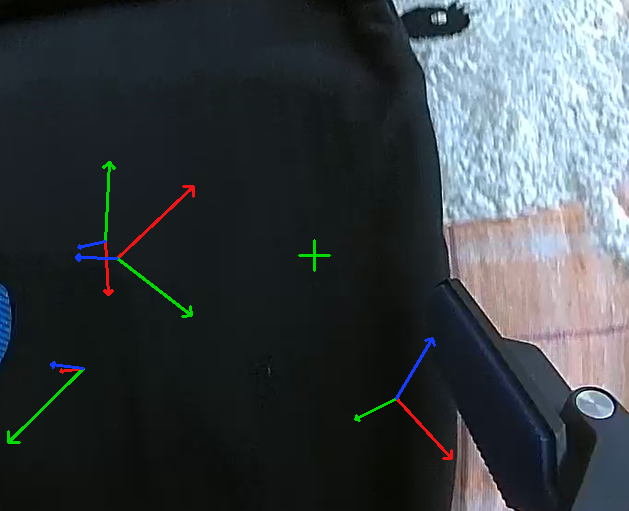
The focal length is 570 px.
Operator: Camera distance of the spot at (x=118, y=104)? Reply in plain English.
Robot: The photo places the spot at (x=118, y=104) at a depth of 18.4 centimetres.
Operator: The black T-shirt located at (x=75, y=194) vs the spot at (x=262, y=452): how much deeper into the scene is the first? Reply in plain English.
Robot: In this image, the black T-shirt located at (x=75, y=194) is behind the spot at (x=262, y=452) by roughly 2.4 centimetres.
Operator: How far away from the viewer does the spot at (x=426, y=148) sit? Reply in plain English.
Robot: The range from the camera to the spot at (x=426, y=148) is 17.1 centimetres.
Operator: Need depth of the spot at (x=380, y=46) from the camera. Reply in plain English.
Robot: The distance from the camera to the spot at (x=380, y=46) comes out to 19.3 centimetres.
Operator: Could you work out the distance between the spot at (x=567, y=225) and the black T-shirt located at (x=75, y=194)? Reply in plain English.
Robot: The straight-line distance between the spot at (x=567, y=225) and the black T-shirt located at (x=75, y=194) is 15.9 centimetres.
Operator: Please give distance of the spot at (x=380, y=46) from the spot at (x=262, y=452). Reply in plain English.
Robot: Taking depth into account, the spot at (x=380, y=46) and the spot at (x=262, y=452) are 14.1 centimetres apart.
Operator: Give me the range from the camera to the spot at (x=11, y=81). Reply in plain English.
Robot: The distance between the lens and the spot at (x=11, y=81) is 19.1 centimetres.
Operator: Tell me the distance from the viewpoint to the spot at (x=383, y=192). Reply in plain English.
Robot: The camera is separated from the spot at (x=383, y=192) by 16.7 centimetres.
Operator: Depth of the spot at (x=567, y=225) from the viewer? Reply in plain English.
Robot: The spot at (x=567, y=225) lies at roughly 16.9 centimetres from the camera.
